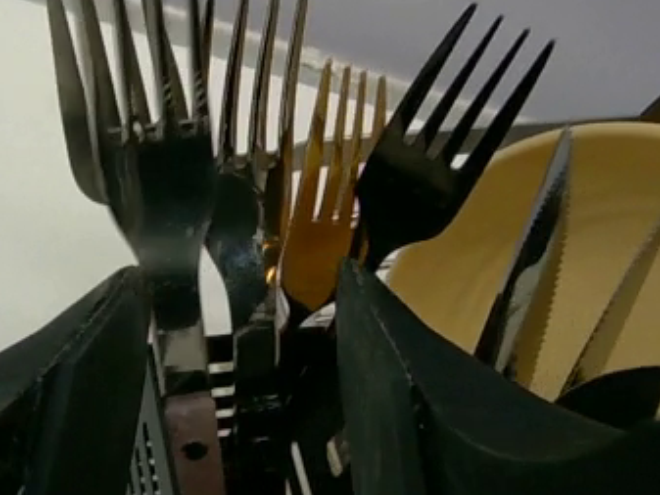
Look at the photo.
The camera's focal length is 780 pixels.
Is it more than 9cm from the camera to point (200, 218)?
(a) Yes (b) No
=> a
